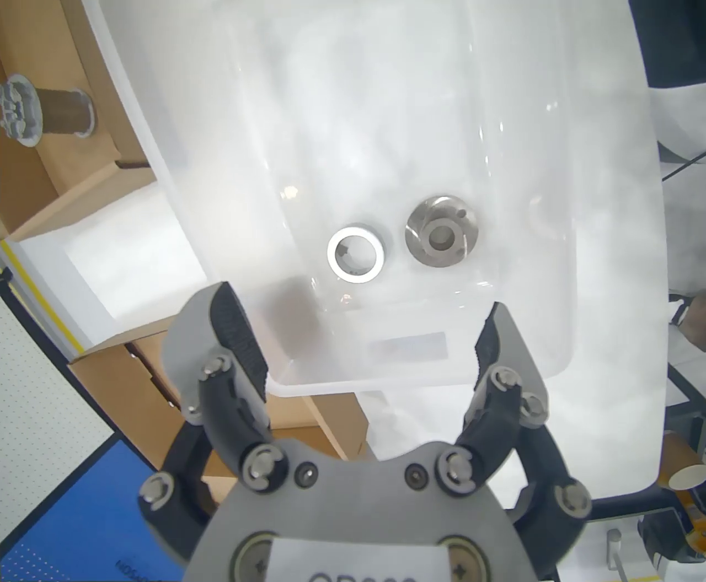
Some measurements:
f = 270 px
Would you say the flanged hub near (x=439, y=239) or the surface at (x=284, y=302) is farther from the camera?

surface at (x=284, y=302)

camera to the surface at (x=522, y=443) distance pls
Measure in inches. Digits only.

3.1

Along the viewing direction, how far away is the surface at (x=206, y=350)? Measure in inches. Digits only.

3.4

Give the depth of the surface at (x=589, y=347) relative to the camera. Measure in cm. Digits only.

22.5

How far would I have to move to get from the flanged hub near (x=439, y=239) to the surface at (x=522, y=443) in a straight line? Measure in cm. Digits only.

14.7

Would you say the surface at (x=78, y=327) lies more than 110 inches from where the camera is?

no

